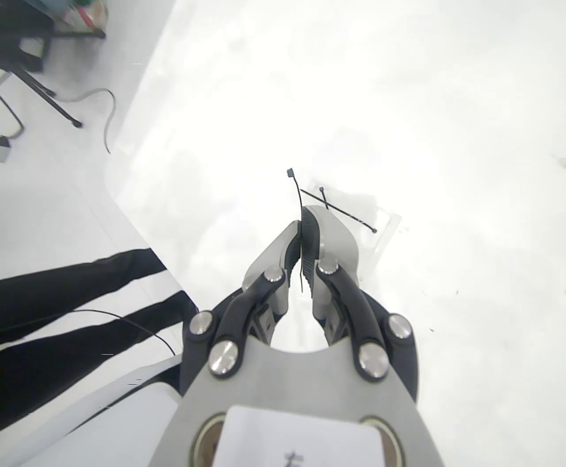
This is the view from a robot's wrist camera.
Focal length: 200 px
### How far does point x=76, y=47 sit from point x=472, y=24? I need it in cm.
261.3

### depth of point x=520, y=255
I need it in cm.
17.2

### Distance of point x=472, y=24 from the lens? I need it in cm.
17.7

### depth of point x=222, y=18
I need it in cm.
27.3

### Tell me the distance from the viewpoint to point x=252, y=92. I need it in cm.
26.1

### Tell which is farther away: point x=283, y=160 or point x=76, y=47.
point x=76, y=47

